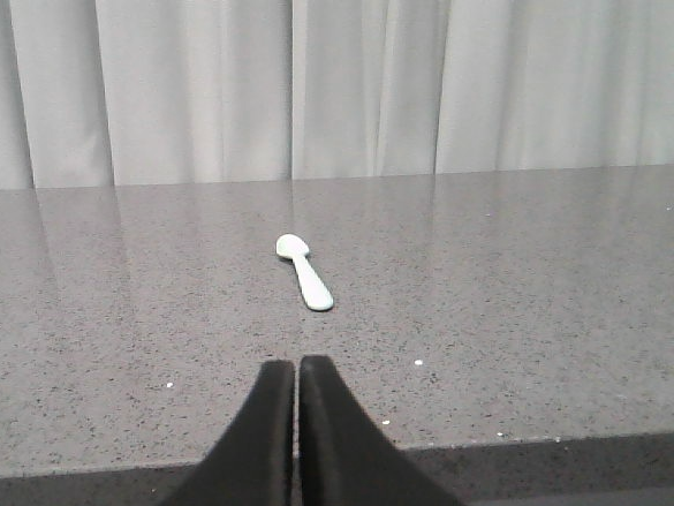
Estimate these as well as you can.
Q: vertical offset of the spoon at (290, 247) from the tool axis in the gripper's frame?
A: Down: 13.0 cm.
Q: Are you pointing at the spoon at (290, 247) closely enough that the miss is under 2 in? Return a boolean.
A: False
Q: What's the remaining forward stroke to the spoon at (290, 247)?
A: 42.9 cm.
